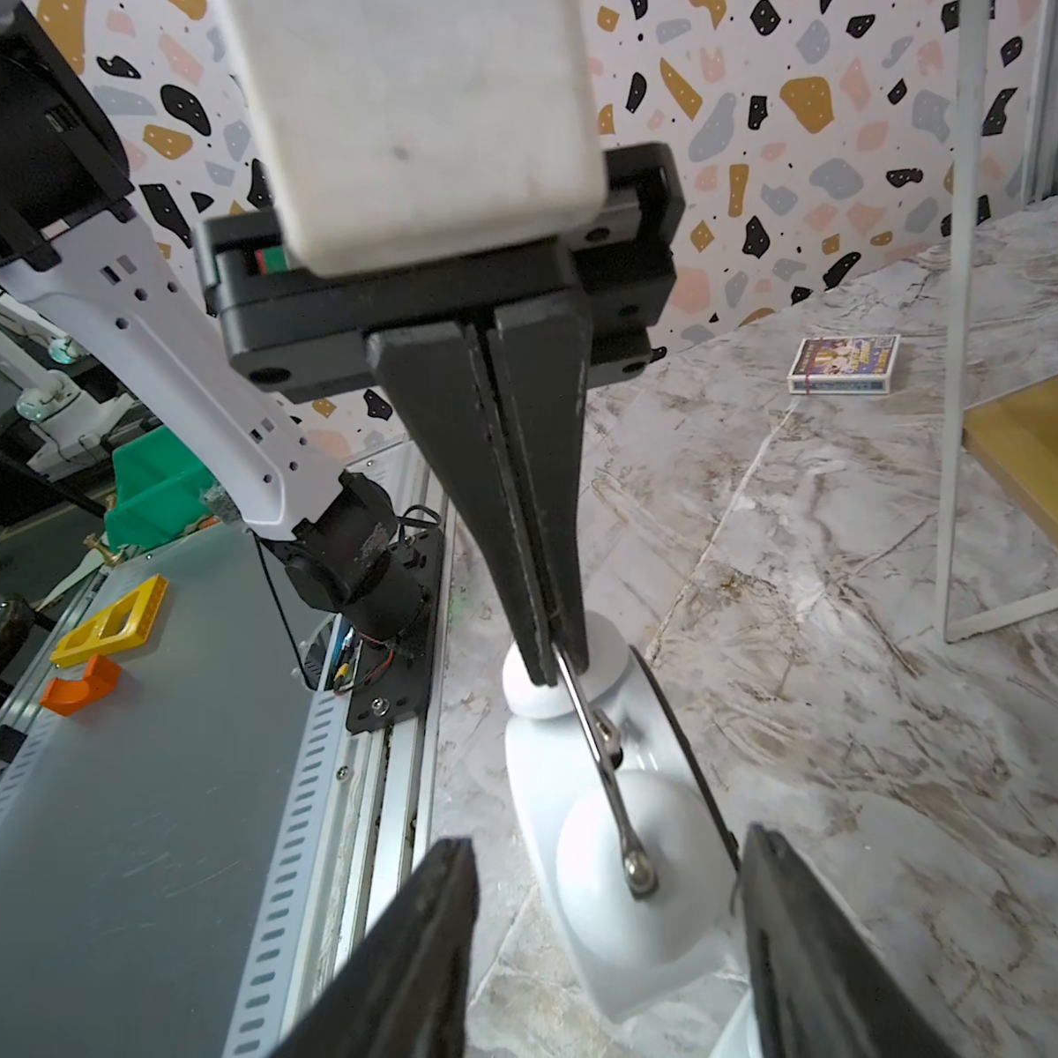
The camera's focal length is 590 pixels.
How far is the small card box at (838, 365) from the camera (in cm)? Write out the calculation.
Actual size ≈ 8.8 cm
Edge pixels: (792, 365), (893, 365)
Size in the image = 893 - 792 = 101 px
Distance from the camera = focal length * actual size / size in the image = 590 * 8.8 / 101 = 51.4 cm
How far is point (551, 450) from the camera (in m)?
0.117
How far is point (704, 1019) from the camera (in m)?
0.290
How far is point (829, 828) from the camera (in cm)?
32.5
